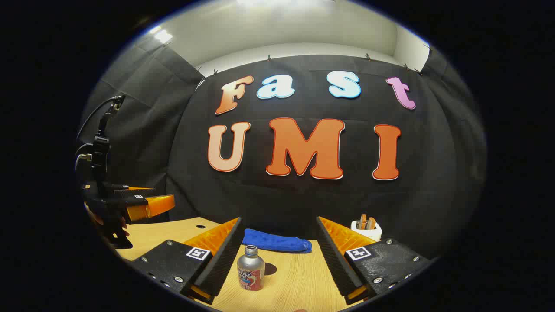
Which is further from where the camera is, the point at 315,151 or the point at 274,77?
the point at 274,77

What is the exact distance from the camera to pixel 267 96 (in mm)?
655

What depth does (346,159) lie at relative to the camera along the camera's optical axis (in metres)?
0.480

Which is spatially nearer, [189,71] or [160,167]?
[160,167]

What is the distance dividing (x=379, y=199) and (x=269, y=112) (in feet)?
2.111

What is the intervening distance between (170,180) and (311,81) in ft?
3.274

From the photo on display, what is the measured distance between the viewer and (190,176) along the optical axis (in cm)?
63.8

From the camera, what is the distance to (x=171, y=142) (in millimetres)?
630

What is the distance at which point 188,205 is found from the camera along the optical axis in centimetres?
63.5

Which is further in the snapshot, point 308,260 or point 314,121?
point 314,121

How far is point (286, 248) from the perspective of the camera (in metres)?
0.396

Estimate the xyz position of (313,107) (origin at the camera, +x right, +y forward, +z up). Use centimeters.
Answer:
(15.7, 57.0, 26.7)

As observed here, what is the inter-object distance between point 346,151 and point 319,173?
0.468ft

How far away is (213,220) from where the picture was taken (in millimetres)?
583

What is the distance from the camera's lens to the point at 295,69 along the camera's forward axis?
2.258 feet

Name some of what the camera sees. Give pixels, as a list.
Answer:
- counter (295, 277)
- water bottle (251, 268)

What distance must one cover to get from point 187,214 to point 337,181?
2.707ft

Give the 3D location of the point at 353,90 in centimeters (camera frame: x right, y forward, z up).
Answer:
(38.1, 55.3, 39.9)
